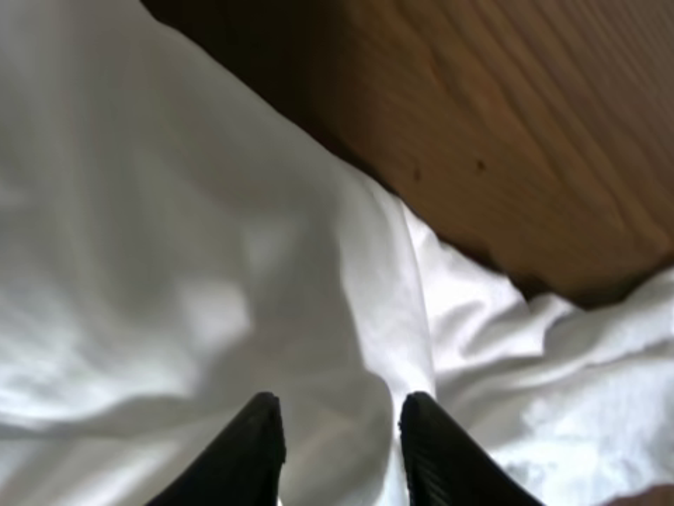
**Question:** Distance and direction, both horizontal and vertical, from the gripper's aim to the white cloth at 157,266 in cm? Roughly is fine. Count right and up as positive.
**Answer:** (-5, 1)

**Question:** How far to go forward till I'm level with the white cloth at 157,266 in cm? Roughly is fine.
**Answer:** 5

